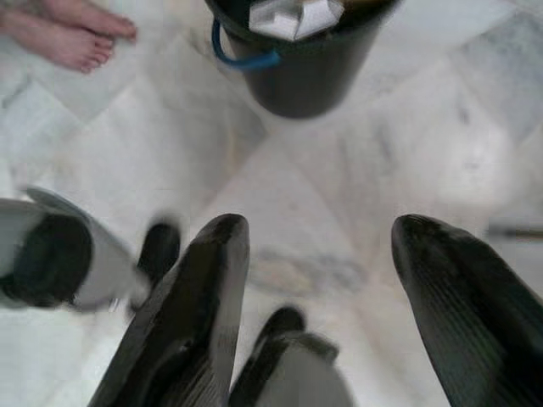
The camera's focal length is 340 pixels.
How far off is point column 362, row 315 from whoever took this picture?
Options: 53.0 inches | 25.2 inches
25.2 inches

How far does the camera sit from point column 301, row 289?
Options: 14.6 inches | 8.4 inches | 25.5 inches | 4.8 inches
25.5 inches

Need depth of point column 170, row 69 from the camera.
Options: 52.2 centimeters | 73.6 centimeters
73.6 centimeters

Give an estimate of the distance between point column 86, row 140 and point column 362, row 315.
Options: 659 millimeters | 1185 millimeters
659 millimeters

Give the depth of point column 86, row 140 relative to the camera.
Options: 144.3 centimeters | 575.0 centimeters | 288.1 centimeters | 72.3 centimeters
72.3 centimeters

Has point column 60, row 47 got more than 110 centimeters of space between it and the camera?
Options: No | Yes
No

